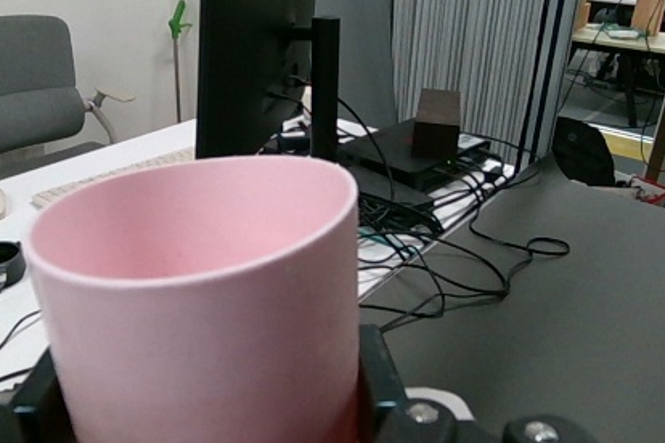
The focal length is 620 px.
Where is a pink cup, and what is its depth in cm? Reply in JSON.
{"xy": [195, 283], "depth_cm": 9.7}
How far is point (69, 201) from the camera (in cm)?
13.8
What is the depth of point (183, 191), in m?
0.159
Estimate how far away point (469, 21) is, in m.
2.371
